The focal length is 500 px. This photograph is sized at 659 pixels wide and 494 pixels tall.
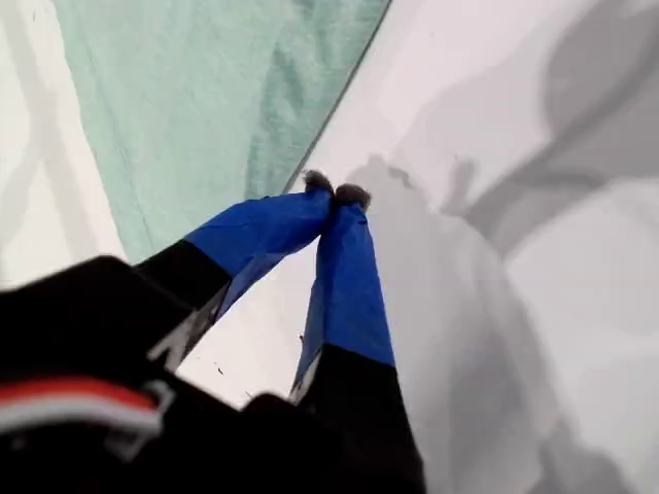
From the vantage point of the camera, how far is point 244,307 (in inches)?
10.56

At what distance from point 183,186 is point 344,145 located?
11.5 cm

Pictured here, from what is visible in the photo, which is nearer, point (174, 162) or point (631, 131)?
point (631, 131)

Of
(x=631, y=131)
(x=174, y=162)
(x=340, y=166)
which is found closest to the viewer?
(x=631, y=131)

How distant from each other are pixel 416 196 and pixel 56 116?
12.50 inches

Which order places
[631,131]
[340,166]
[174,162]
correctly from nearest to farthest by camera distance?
[631,131]
[340,166]
[174,162]

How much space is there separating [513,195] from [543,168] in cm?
1.3

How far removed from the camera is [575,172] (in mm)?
170

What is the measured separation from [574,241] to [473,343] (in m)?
0.052

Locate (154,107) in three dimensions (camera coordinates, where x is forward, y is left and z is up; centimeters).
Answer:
(30.8, 10.4, 8.5)

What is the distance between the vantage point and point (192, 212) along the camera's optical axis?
291mm

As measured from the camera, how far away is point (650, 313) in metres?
0.159

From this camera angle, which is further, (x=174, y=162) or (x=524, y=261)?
(x=174, y=162)

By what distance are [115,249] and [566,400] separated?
0.289 metres

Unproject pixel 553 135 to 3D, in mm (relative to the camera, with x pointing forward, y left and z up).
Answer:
(174, -78, 38)

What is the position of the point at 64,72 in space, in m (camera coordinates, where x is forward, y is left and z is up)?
(0.380, 0.195, 0.130)

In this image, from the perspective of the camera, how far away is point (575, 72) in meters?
0.169

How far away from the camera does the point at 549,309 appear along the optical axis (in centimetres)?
17.7

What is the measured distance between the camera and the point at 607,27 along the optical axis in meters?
0.163

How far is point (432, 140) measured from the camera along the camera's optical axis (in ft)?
0.658

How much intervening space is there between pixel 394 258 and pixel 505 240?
46 mm

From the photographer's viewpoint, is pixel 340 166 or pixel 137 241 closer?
pixel 340 166

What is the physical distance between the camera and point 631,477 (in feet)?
0.536
